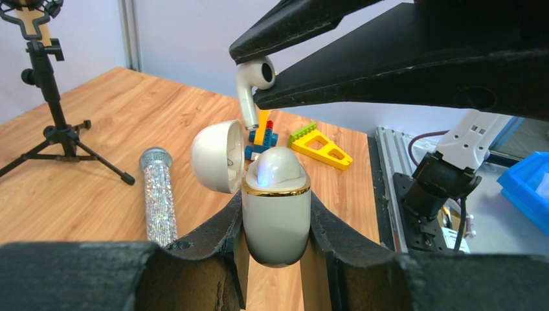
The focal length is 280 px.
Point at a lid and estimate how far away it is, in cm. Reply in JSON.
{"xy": [218, 147], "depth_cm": 8.2}
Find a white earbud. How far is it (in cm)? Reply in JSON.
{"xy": [256, 70], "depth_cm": 10.7}
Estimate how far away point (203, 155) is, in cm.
8.1
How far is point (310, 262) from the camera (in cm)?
9.4
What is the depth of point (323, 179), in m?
0.565
